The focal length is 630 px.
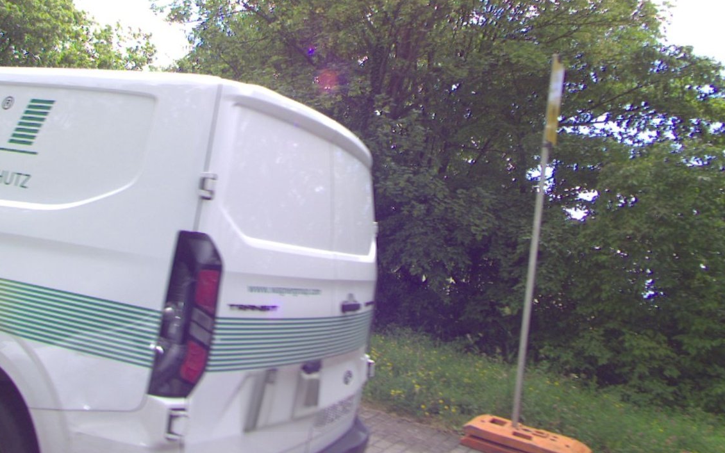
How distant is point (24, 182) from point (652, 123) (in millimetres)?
15490

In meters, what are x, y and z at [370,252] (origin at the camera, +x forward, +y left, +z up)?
(3.33, -0.03, -0.13)

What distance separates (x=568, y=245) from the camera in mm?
9554

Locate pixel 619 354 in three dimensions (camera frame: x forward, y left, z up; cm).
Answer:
(974, -363, -176)

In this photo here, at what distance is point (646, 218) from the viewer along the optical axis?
8.77 metres

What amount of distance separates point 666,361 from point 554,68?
604 cm

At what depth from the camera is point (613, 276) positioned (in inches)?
352

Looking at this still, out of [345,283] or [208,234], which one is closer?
[208,234]

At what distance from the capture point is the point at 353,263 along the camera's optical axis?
294cm

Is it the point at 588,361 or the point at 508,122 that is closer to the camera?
the point at 588,361

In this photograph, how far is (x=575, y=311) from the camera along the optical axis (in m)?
11.6

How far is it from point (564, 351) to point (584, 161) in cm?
303

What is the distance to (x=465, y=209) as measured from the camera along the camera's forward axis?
436 inches

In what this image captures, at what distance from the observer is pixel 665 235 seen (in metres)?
8.54

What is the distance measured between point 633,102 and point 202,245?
13.7 m

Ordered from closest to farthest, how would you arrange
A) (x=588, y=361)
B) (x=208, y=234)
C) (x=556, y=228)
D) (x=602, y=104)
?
(x=208, y=234) → (x=588, y=361) → (x=556, y=228) → (x=602, y=104)

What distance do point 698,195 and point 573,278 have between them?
191 cm

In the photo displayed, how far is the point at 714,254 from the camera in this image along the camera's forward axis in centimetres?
883

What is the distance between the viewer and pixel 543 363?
9951mm

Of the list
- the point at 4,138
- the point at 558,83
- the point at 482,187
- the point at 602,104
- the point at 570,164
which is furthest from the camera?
the point at 602,104

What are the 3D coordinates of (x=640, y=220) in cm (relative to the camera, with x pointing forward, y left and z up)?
(885, -357, 8)

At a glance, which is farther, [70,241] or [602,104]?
[602,104]

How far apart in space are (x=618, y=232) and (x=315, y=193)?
278 inches
